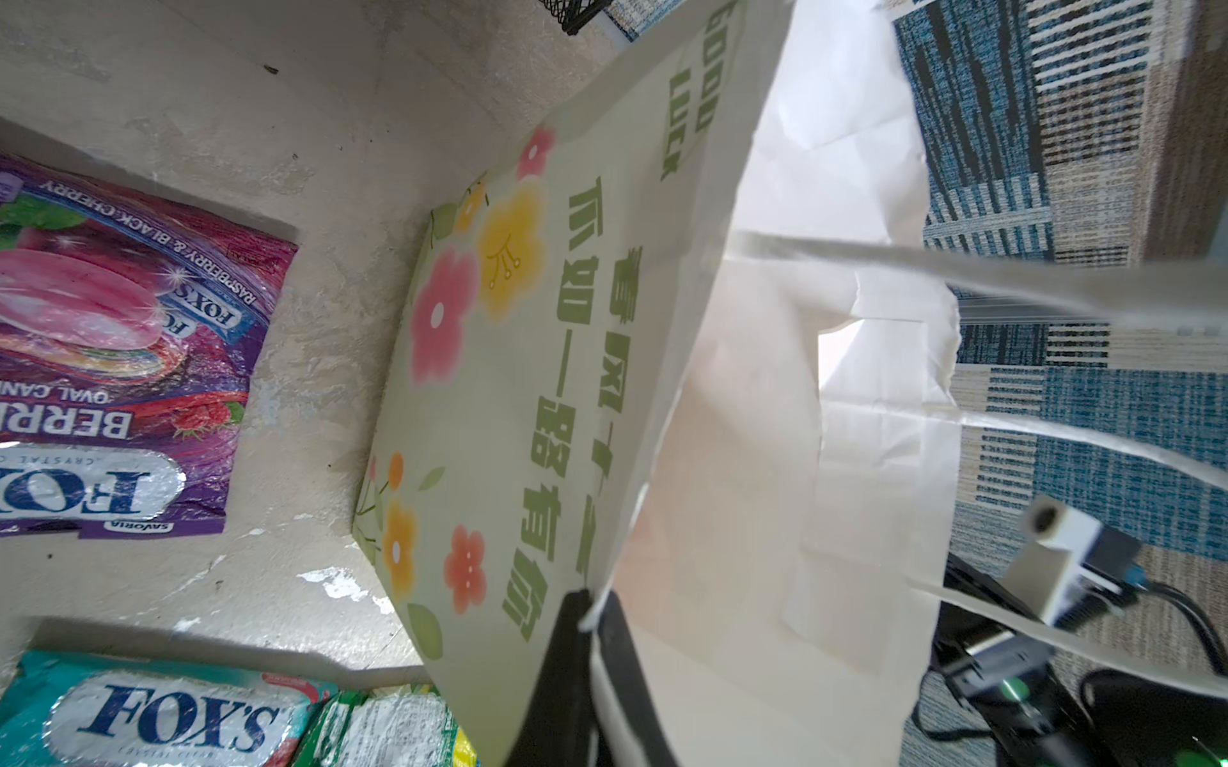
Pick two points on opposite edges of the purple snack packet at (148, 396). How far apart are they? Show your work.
Real size ≈ 15.2 cm
Opposite edges: (148, 196), (148, 537)
Size in the image = 537 − 196 = 341 px
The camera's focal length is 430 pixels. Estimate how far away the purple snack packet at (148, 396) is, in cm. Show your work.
Distance from the camera = focal length × real size ÷ size in the image = 430 × 15.2 ÷ 341 = 19.2 cm
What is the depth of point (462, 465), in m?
0.15
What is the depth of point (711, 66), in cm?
9.0
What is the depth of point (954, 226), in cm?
58.0
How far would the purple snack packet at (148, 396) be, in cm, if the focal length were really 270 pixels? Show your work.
Distance from the camera = focal length × real size ÷ size in the image = 270 × 15.2 ÷ 341 = 12.0 cm
